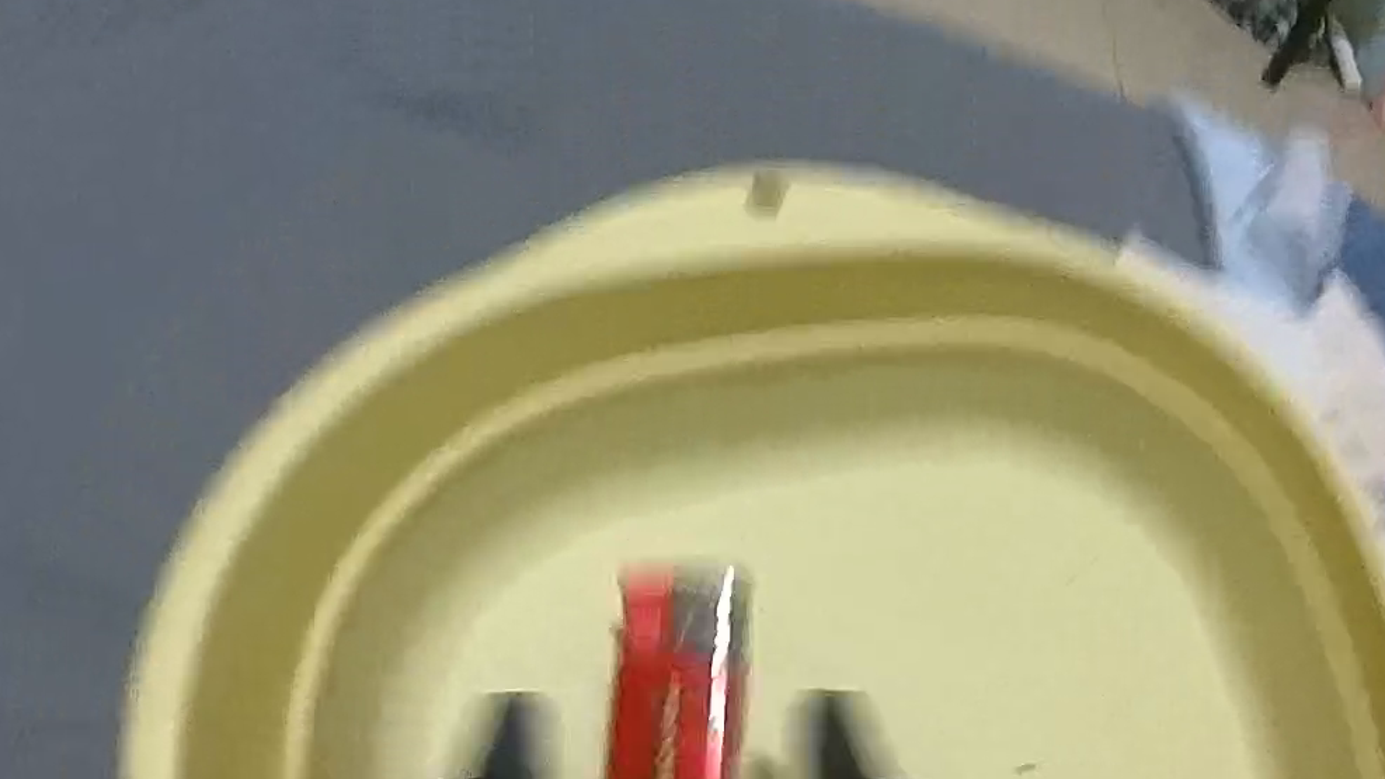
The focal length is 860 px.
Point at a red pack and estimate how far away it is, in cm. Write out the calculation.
Location: (677, 687)
Edges: (612, 700), (743, 712)
Span in pixels = sqrt((743 - 612)^2 + (712 - 700)^2) = 132 px
True span ≈ 2.3 cm
Distance from the camera = focal length * true span / span in pixels = 860 * 2.3 / 132 = 15.0 cm
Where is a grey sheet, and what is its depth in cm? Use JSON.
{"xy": [139, 148], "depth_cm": 18.3}
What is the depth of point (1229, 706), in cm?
15.3
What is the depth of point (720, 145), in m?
0.200
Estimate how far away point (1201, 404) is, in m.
0.161
